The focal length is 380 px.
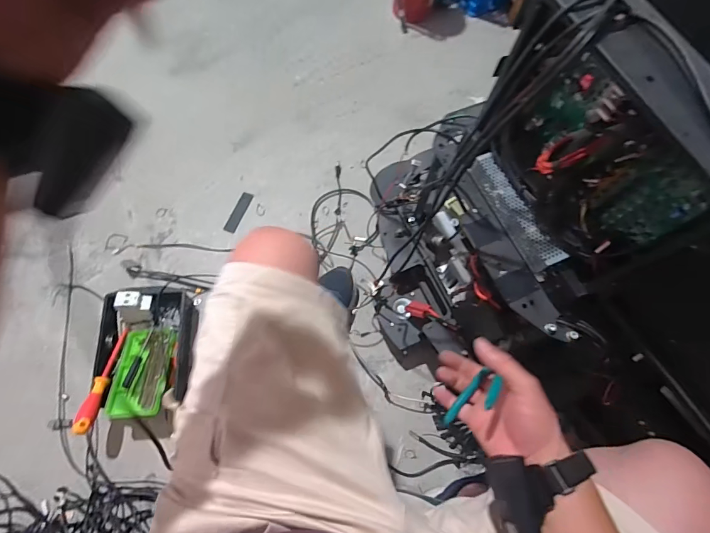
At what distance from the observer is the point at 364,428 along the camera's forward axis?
431 mm

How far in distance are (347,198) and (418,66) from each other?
52.1 centimetres

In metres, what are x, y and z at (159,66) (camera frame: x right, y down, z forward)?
(-0.617, -0.631, 1.210)

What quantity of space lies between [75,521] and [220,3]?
150.5 cm

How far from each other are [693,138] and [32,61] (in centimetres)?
44.2

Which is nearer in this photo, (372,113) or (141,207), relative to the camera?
(141,207)

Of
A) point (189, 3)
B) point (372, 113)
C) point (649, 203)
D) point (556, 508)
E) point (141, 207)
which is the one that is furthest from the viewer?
point (189, 3)

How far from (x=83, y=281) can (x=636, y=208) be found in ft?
3.60

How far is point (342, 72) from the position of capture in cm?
119.3

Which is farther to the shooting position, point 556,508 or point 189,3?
point 189,3

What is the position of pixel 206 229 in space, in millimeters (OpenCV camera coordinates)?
(-387, -97, 997)

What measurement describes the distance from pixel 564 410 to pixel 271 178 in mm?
902

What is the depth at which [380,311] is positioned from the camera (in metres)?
0.85

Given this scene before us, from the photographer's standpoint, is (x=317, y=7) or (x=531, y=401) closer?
(x=531, y=401)

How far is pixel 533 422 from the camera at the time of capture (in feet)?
1.22

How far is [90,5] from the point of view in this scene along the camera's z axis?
0.666 ft

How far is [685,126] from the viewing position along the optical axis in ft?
1.03

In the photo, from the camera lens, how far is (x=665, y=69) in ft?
1.11

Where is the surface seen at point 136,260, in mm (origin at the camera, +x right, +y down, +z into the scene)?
(-540, -15, 944)

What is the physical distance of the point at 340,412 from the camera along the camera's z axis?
42.2cm

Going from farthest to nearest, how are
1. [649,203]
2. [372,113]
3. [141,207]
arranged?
[372,113] → [141,207] → [649,203]

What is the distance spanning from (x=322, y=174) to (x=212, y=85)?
19.43 inches

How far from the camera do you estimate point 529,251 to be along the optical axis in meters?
0.53
